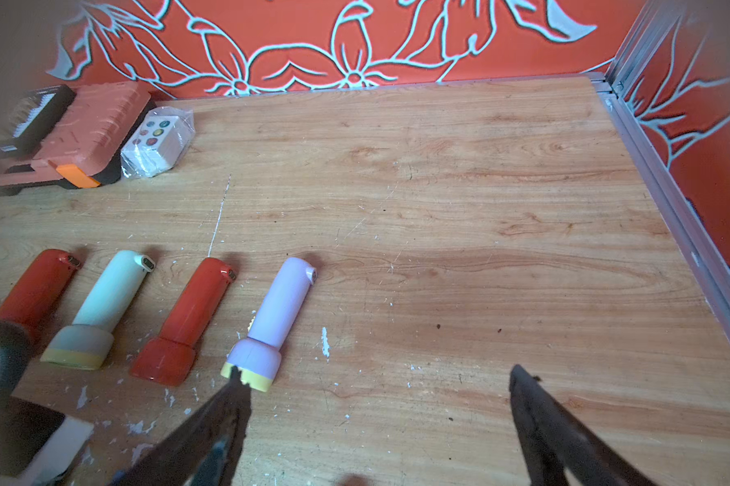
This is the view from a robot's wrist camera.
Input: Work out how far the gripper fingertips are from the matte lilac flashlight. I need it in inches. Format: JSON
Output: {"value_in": 7.6}
